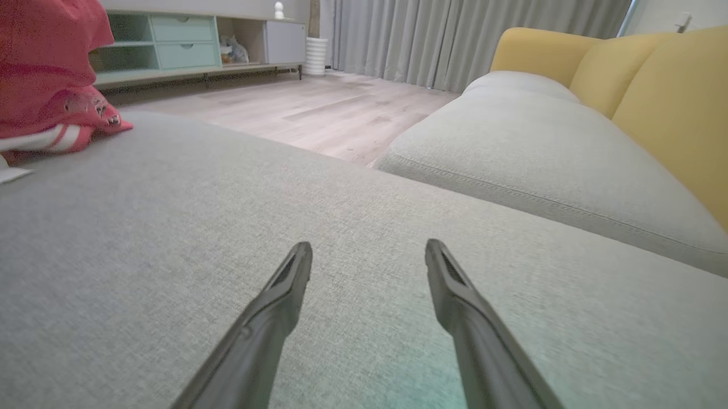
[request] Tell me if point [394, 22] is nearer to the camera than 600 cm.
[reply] Yep.
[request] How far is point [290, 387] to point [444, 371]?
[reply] 64 mm.
